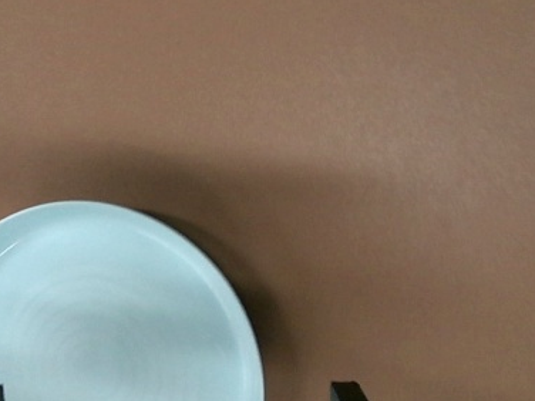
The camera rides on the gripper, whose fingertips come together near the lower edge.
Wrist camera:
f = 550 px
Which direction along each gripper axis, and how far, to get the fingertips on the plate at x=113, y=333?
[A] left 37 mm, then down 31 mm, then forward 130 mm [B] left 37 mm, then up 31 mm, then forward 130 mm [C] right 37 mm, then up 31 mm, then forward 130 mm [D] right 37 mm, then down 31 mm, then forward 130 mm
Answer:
A
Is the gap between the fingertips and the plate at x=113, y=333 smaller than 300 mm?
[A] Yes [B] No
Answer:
A
